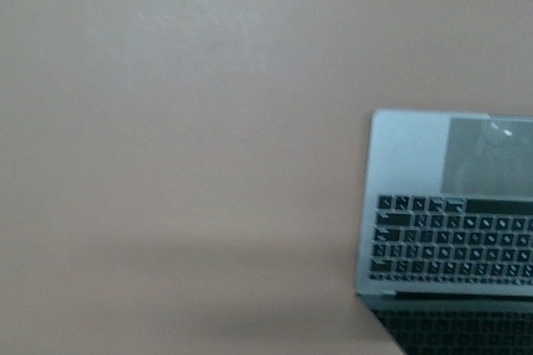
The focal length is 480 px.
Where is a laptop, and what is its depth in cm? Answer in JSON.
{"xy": [484, 267], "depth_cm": 55.7}
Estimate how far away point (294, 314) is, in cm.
57.4
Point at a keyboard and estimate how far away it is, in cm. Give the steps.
Pixel: (428, 238)
Endpoints: (489, 283), (493, 200)
Span in the image = √((493 - 489)² + (283 - 200)²) = 83 px
True span ≈ 9.9 cm
Depth = focal length × true span / span in the image = 480 × 9.9 / 83 = 57.3 cm
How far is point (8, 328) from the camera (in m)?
0.57
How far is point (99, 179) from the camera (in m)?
0.53
